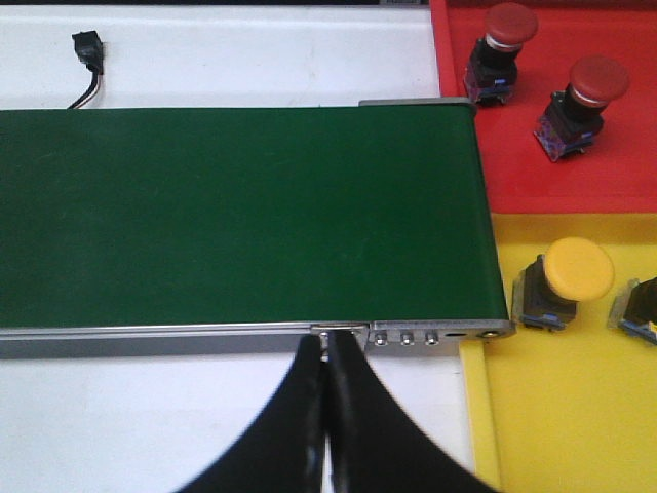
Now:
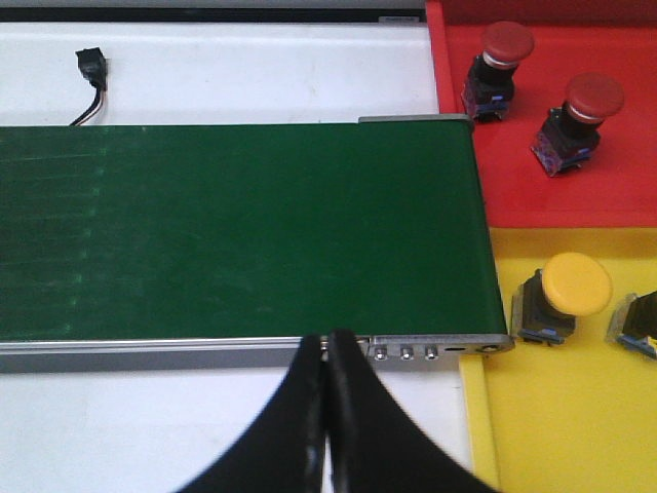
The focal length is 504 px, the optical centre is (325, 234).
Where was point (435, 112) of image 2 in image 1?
[437, 95]
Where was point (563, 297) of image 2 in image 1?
[564, 282]
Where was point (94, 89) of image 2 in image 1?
[91, 73]
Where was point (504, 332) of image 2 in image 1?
[505, 317]
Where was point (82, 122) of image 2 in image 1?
[80, 106]
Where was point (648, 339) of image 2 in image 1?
[649, 325]
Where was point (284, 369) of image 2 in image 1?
[284, 359]
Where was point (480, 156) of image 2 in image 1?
[482, 141]
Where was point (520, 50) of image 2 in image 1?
[524, 33]
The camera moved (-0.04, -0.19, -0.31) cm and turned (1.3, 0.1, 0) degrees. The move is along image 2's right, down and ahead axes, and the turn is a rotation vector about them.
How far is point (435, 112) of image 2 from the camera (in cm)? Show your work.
Match in image 1: (437, 95)
Lens distortion: small
With the camera's turn undone = (437, 95) rotated by (-1.3, -0.1, 0) degrees = (435, 107)
Parallax in y = 107 − 112 = -5 px, too small to triangulate
Depth ≈ 43.3 cm
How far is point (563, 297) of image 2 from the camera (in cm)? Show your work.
Match in image 1: (564, 282)
Lens distortion: small
With the camera's turn undone = (564, 282) rotated by (-1.3, -0.1, 0) degrees = (564, 294)
Parallax in y = 294 − 297 = -3 px, too small to triangulate
Depth ≈ 28.0 cm
